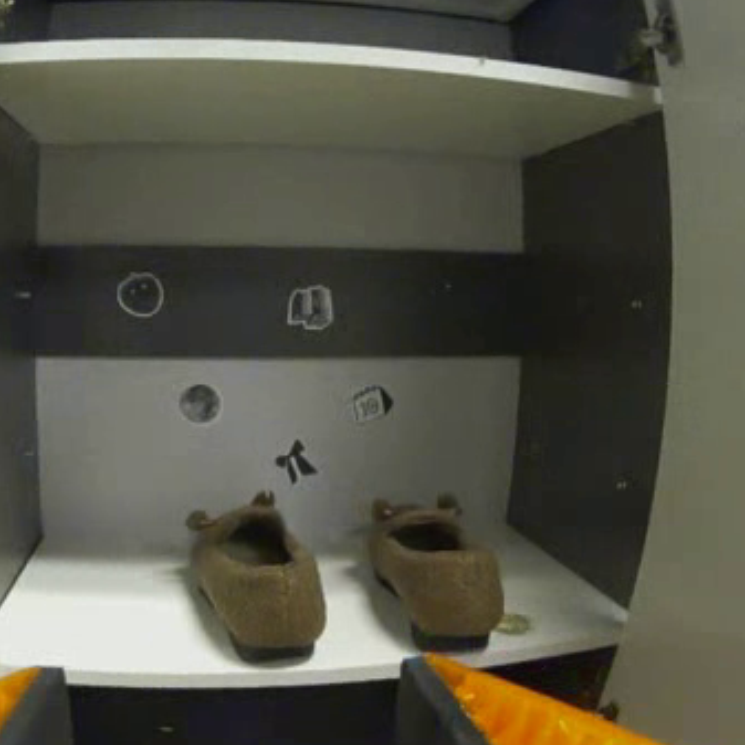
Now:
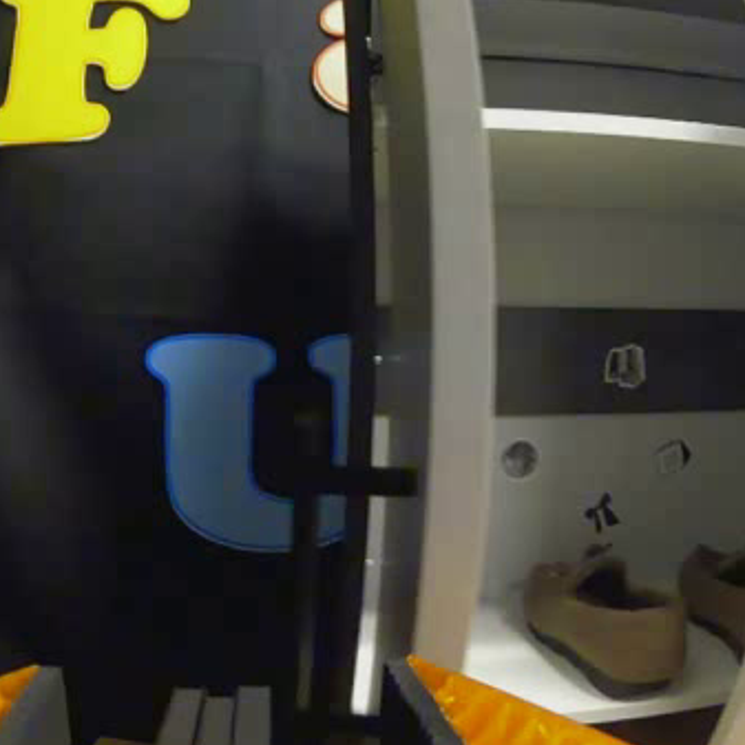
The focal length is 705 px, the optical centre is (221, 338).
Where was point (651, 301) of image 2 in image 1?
[337, 241]
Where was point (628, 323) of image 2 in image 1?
[315, 263]
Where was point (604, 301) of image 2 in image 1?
[283, 240]
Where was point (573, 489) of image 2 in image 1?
[253, 435]
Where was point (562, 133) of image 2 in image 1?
[148, 58]
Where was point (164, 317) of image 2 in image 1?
out of view
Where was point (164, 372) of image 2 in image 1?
out of view
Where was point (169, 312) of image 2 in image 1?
out of view
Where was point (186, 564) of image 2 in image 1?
out of view
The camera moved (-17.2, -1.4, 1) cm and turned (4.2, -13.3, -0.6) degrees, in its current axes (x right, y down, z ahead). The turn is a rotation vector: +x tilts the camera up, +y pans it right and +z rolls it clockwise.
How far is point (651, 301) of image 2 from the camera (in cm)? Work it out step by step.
Match in image 1: (337, 241)
Lens distortion: too large to triangulate
Depth ≈ 62.9 cm
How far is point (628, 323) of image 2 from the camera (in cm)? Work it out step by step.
Match in image 1: (315, 263)
Lens distortion: too large to triangulate
Depth ≈ 63.2 cm
